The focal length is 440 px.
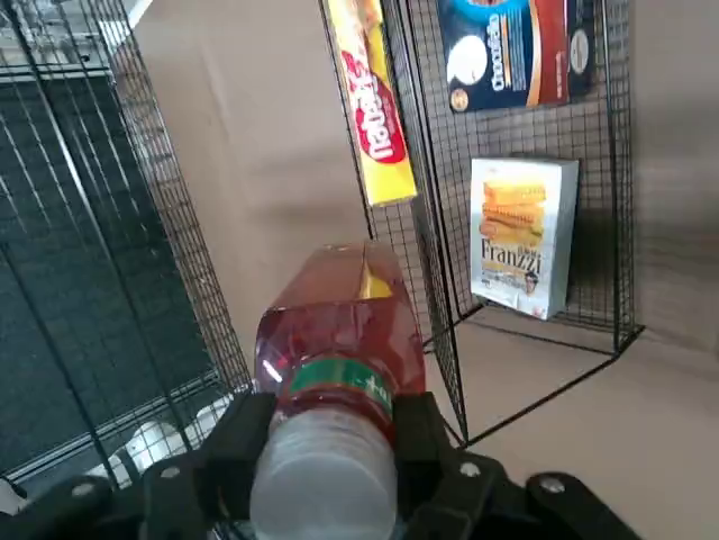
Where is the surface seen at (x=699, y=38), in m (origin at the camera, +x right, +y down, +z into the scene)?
(0.249, -0.175, 0.320)

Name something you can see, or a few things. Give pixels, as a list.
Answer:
- bottle (337,326)

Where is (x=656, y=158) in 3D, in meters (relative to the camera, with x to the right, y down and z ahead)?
(0.249, -0.099, 0.365)

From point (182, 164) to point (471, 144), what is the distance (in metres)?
0.982

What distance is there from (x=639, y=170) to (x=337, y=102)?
1.384 ft

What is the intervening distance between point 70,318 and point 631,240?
1.712 m

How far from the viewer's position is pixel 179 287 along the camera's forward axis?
5.562 ft

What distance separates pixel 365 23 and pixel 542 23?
158 mm

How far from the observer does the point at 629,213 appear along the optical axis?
397 millimetres

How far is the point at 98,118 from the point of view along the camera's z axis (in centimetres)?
145.3

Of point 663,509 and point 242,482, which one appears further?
point 663,509

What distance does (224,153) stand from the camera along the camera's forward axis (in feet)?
3.278

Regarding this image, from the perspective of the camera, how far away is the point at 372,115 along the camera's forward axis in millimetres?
297

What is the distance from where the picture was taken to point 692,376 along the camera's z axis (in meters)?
0.404

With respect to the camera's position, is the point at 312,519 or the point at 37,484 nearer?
the point at 312,519

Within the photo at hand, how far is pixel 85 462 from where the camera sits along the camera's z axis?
5.169 feet

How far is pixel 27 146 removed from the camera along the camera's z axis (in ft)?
4.558

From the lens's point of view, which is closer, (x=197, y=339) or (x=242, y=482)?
(x=242, y=482)
